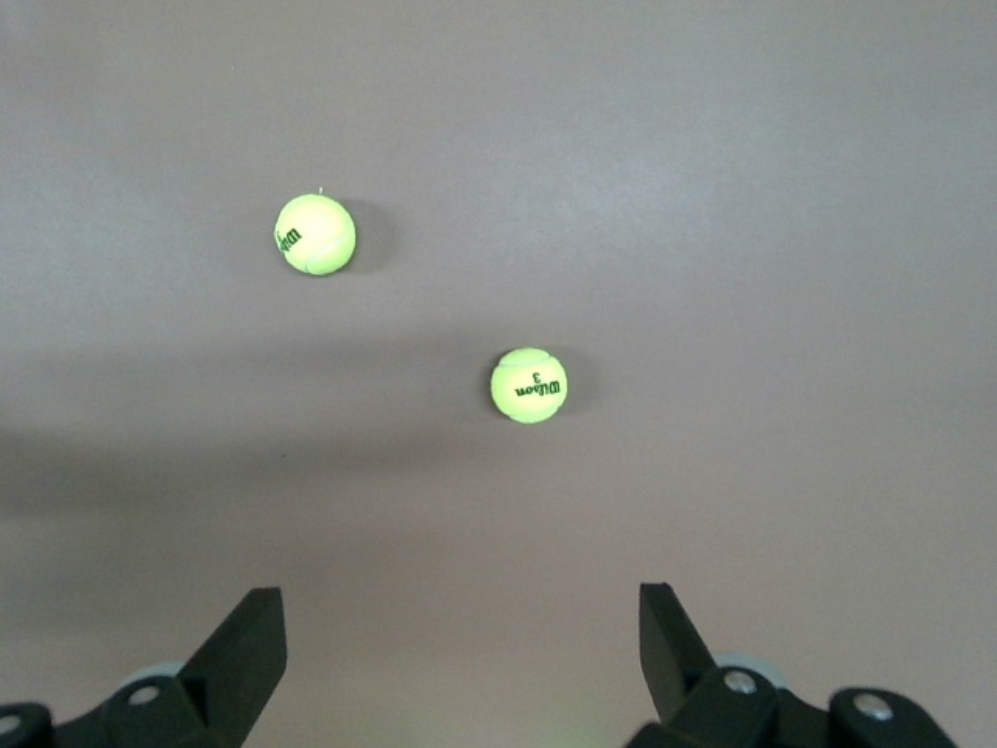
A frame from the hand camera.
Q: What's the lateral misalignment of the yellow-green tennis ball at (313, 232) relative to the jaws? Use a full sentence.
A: The sideways correction needed to align the end effector with the yellow-green tennis ball at (313, 232) is 14.2 cm left.
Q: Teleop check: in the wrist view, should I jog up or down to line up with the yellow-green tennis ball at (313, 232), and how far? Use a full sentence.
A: Aligning the fingers with the yellow-green tennis ball at (313, 232), as seen in the wrist camera, takes a vertical move of 13.9 cm up.
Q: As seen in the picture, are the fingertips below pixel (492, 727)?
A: No.
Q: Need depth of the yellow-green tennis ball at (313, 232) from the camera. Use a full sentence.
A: Measured from the camera, the yellow-green tennis ball at (313, 232) is 49.8 cm away.
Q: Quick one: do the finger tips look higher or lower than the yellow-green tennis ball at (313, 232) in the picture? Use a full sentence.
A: In the picture, the finger tips appear lower than the yellow-green tennis ball at (313, 232).
